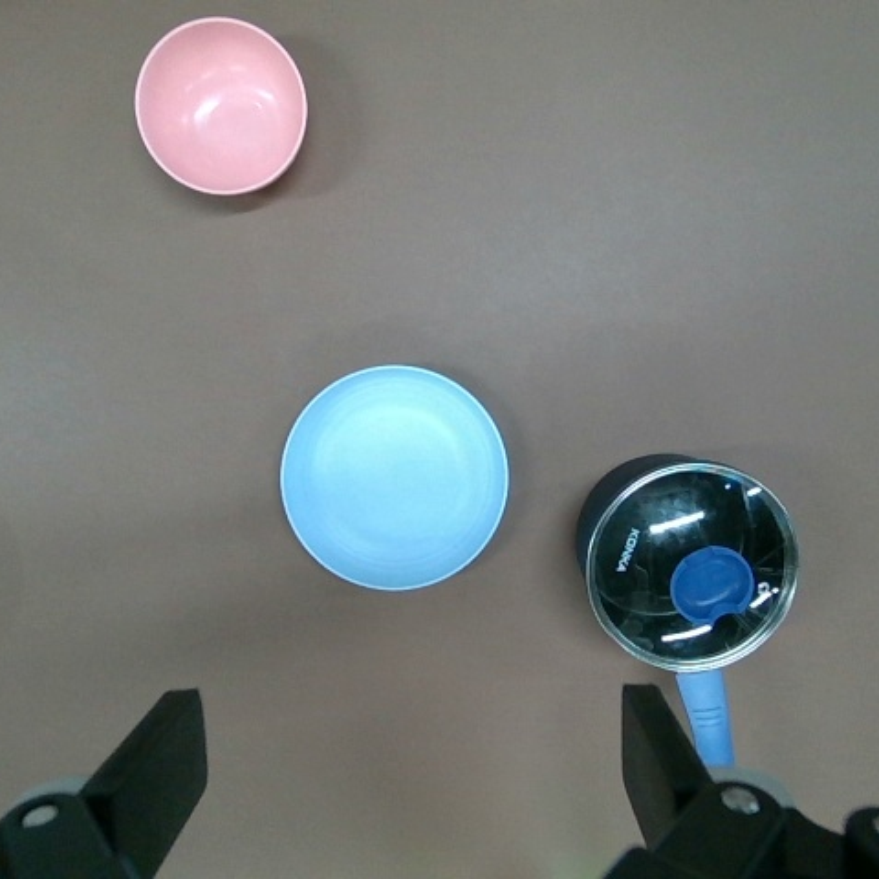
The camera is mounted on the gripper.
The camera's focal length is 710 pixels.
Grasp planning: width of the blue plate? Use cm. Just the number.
20.0
